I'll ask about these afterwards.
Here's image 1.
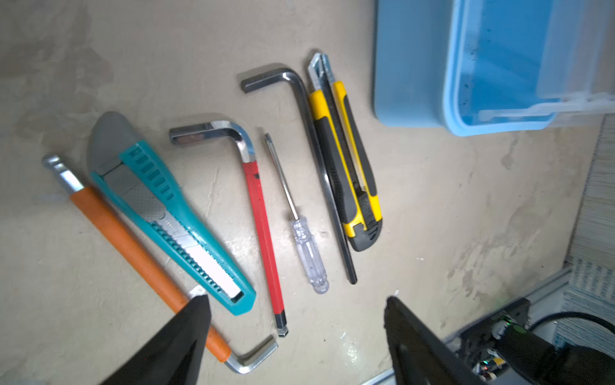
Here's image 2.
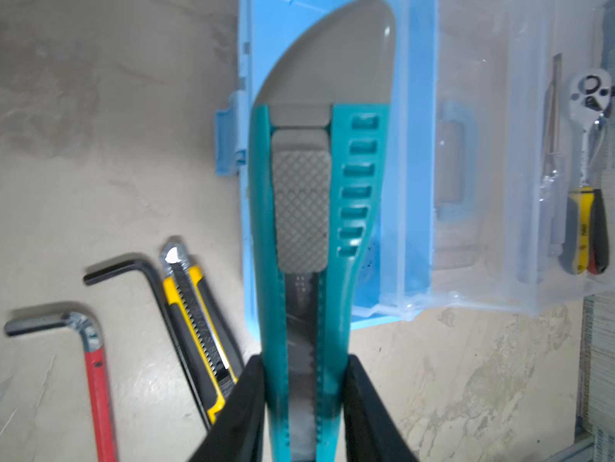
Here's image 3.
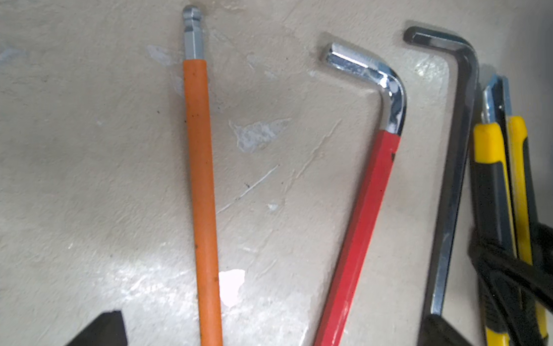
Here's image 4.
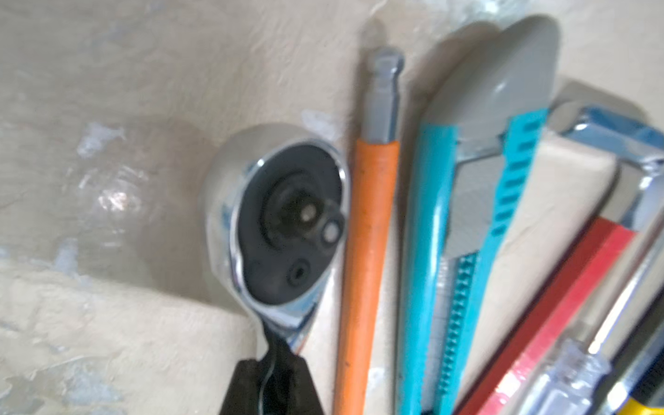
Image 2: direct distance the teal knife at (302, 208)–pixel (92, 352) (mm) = 219
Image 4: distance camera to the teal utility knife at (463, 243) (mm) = 104
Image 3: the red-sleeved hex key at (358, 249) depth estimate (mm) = 173
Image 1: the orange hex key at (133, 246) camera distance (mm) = 137
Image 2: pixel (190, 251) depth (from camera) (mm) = 216
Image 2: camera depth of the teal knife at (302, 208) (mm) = 63
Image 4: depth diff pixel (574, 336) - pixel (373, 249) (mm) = 70
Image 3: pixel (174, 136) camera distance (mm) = 152
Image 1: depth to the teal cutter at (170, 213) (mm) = 139
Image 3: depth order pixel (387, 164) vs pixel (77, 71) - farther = pixel (387, 164)
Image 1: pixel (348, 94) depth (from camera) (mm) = 186
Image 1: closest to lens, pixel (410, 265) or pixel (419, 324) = pixel (419, 324)
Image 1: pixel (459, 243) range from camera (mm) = 296
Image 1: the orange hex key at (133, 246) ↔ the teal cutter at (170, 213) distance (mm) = 30
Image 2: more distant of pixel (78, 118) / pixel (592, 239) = pixel (592, 239)
